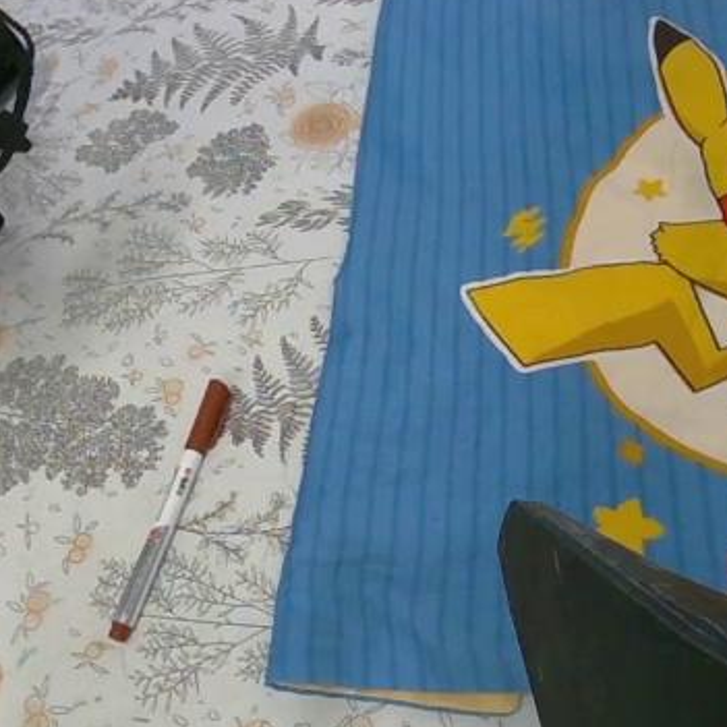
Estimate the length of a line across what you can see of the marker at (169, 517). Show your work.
Actual size ≈ 13.9 cm
Endpoints: (118, 641), (224, 385)
Size in the image = √((224 − 118)² + (641 − 385)²) = 277 px
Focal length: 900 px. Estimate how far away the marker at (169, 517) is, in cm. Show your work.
Depth = focal length × actual size / size in the image = 900 × 13.9 / 277 = 45.2 cm
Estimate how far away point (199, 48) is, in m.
0.639
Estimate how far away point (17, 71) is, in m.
0.366
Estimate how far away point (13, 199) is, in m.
0.614
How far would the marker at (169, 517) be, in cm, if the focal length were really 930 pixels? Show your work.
Depth = focal length × actual size / size in the image = 930 × 13.9 / 277 = 46.7 cm
